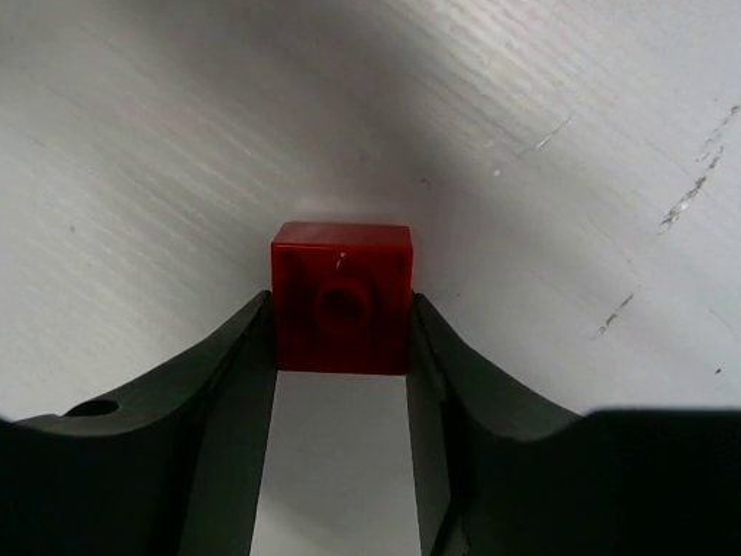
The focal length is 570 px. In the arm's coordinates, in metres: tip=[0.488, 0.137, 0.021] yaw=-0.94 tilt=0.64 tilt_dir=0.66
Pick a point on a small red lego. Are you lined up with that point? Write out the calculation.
Small red lego: pixel (341, 293)
Going straight down, the gripper lands at: (343, 305)
Offset right in the image ≈ 0.000 m
Offset up in the image ≈ 0.009 m
Image right, in the arm's axes = (cos(yaw), sin(yaw)) = (cos(-0.94), sin(-0.94)) = (0.590, -0.808)
Image up, in the arm's axes = (-sin(yaw), cos(yaw)) = (0.808, 0.590)
Move = offset right × image right + offset up × image up = 0.000 × (0.590, -0.808) + 0.009 × (0.808, 0.590) = (0.007, 0.005) m
New position = tip + move = (0.488, 0.137) + (0.007, 0.005) = (0.495, 0.142) m
Length of the move = √(0.007² + 0.005²) = 0.009 m
Lined up (within 0.02 m)? 0.009 < 0.02, so yes
